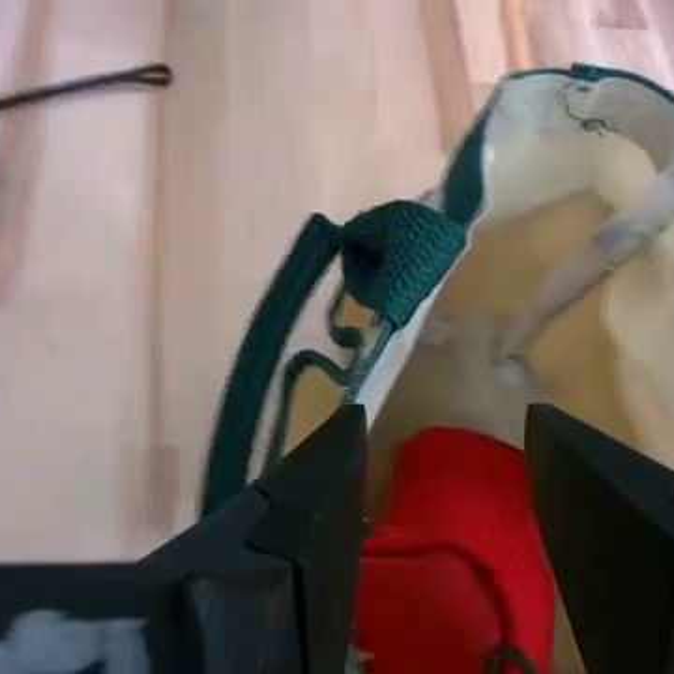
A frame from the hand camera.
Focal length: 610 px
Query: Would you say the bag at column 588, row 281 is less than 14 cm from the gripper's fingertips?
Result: Yes.
